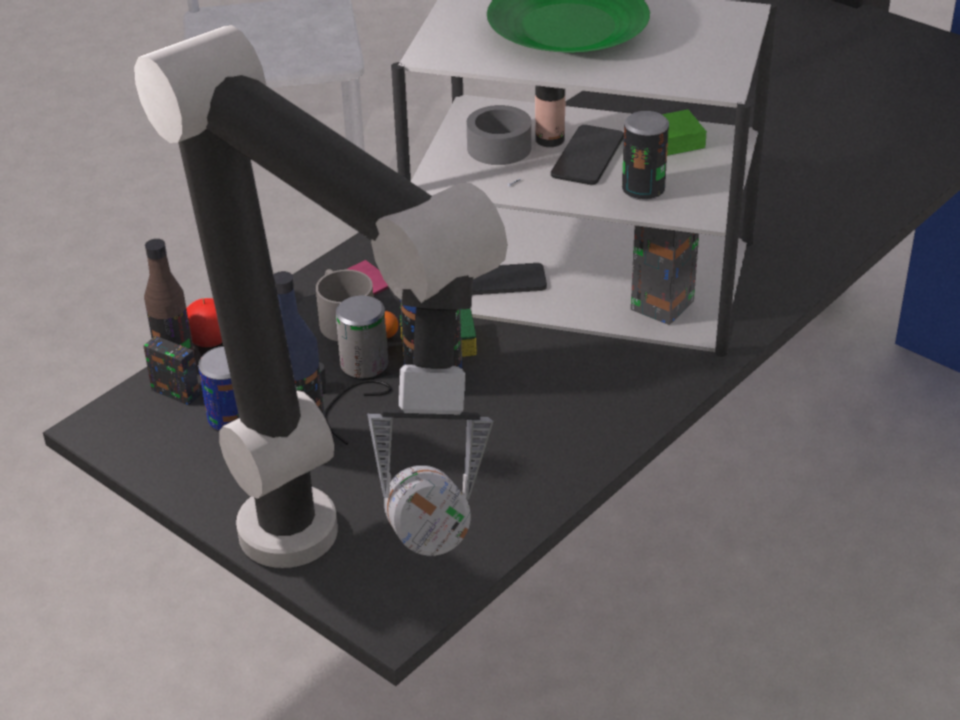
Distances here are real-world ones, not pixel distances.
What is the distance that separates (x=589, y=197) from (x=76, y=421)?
33.23 inches

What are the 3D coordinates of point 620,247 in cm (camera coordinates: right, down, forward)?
(23.7, -19.0, 276.7)

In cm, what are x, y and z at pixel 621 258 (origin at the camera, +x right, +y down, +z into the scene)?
(23.7, -17.0, 274.2)

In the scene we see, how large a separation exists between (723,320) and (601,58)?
1.449 feet

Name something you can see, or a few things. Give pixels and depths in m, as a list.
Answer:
- phone (587, 154): 2.574 m
- bottle (549, 116): 2.572 m

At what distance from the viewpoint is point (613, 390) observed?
248.8 cm

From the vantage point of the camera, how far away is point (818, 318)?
3955 mm

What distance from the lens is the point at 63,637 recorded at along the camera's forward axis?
3.213 meters

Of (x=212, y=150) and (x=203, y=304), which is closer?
(x=212, y=150)

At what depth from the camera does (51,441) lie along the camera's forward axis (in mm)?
2436

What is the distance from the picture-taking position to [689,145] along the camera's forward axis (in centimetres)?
258.1

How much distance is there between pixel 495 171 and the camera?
255.6 centimetres

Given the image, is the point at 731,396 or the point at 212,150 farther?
the point at 731,396

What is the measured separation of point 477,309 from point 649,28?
52.4 cm

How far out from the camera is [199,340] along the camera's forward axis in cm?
255.3

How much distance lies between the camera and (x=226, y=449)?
84.79 inches

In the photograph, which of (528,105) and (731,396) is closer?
(528,105)

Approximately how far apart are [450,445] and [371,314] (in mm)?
238
